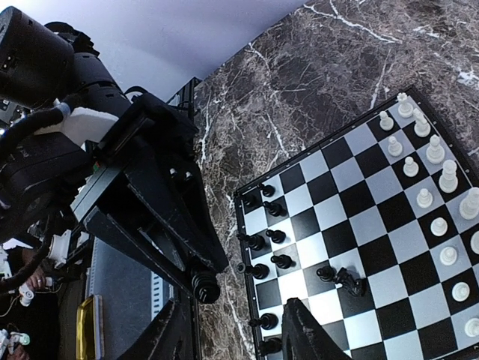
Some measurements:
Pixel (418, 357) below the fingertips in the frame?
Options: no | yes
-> yes
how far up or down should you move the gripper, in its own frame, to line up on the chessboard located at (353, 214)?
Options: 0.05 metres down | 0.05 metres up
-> 0.05 metres down
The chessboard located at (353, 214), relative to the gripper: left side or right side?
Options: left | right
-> right
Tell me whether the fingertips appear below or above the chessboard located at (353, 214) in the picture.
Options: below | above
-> below
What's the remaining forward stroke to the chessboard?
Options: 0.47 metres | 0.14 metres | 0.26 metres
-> 0.14 metres
